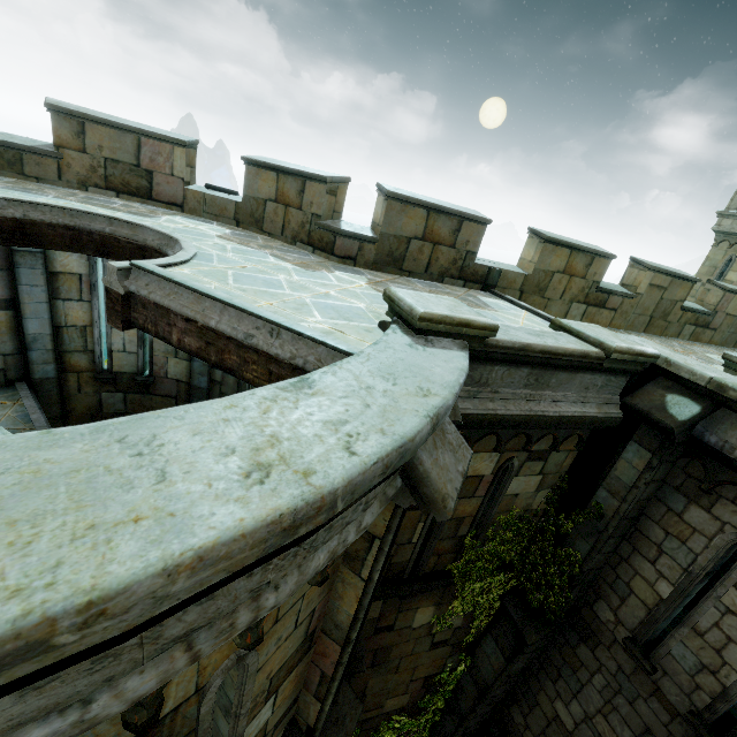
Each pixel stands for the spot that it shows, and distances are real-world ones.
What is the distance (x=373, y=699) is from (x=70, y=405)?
32.2ft

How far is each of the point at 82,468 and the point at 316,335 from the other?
1983 millimetres

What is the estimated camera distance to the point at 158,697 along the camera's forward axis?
1.78 metres

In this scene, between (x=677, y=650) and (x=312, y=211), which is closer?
(x=677, y=650)

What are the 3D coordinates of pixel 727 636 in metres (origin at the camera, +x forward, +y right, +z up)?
(4.74, 4.62, -3.45)

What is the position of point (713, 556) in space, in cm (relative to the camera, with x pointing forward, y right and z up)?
(493, 461, -252)

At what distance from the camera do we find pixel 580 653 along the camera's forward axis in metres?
6.46

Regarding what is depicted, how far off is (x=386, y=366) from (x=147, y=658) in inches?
78.5

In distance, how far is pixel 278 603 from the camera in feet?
5.89

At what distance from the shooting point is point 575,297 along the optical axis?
9398 millimetres

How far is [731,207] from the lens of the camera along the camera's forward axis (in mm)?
16266

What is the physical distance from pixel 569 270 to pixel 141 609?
10097 mm

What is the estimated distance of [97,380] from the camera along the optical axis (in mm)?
9367

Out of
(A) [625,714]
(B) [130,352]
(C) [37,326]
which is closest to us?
(A) [625,714]

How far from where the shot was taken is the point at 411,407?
7.43ft

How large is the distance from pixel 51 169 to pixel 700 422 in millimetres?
11954

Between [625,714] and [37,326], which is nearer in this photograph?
[625,714]

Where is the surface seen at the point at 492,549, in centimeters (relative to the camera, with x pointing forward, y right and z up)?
(628, 211, -309)

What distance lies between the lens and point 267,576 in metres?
1.69

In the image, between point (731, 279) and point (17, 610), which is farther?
point (731, 279)

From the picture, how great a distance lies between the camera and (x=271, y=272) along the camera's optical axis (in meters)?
5.15

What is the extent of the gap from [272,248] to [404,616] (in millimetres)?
7205

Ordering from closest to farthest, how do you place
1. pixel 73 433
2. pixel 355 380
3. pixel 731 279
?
pixel 73 433 → pixel 355 380 → pixel 731 279
